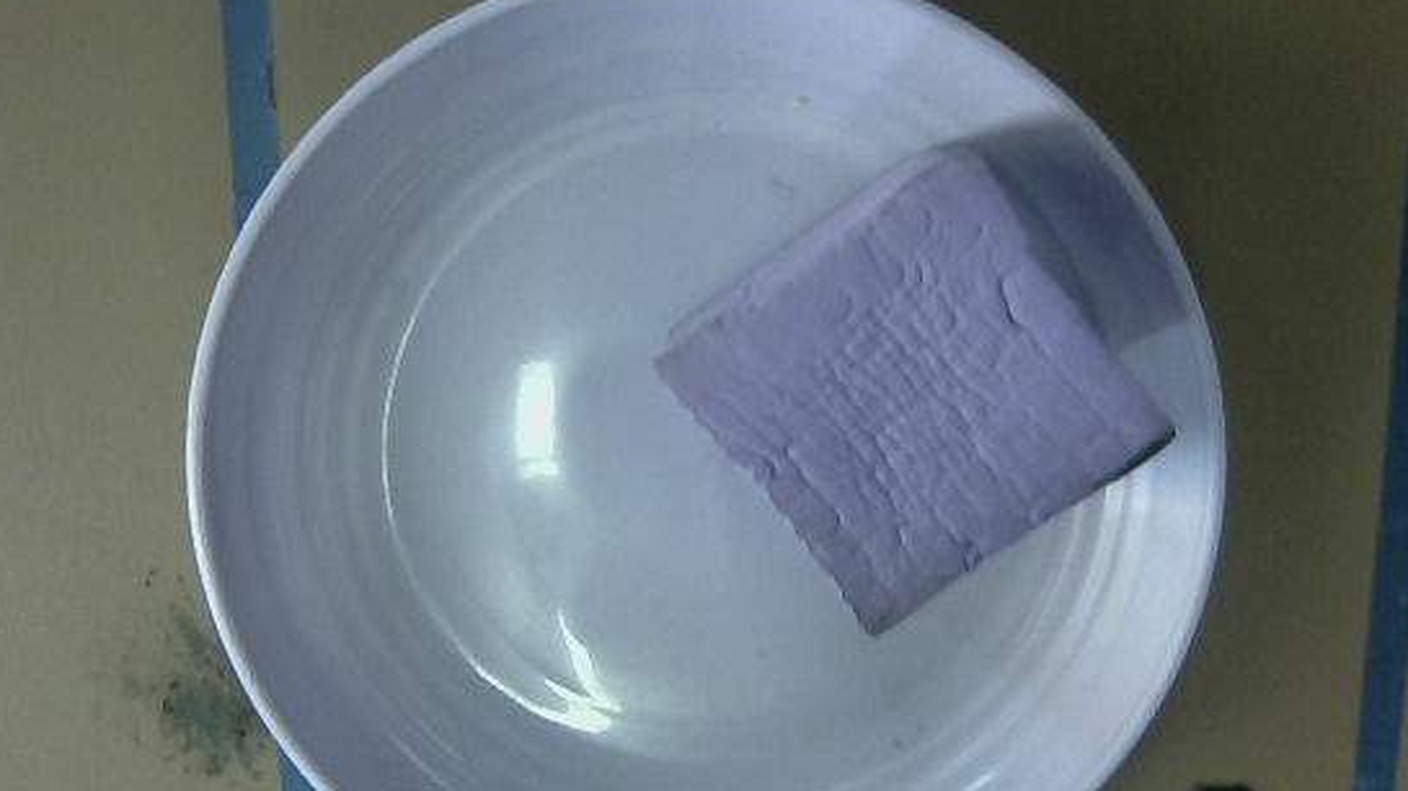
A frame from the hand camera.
Input: Planning a pinch grasp on the purple block at [913, 391]: how wide is it? Give it in centimetres. Answer in JSON.
Output: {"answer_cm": 5.5}
Input: What is the distance between the camera and the purple block at [913, 391]? Give it in centimetres. Answer in JSON.
Output: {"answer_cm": 18.8}
